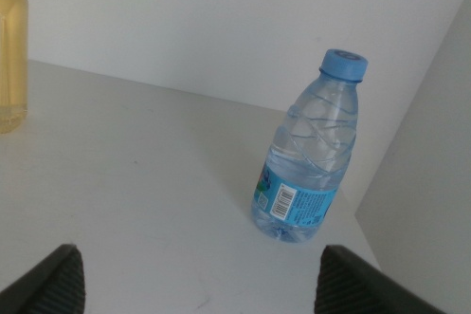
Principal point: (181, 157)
Q: Estimate the offset from the camera to the bottle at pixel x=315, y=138 in centimetres, expressed along x forward, y right, z up.
A: 34.3, 10.7, 1.6
